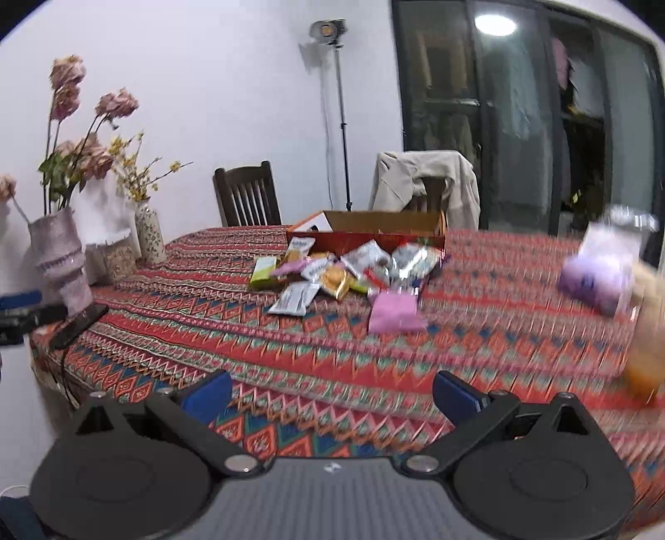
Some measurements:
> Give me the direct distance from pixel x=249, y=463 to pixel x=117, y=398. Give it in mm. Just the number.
359
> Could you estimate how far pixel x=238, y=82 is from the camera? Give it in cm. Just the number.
111.5
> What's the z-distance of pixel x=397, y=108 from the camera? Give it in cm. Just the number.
179.5
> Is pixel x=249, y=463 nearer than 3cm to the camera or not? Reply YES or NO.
NO
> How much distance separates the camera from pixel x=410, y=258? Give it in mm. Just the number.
503
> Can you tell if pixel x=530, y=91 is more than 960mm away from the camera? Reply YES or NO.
YES
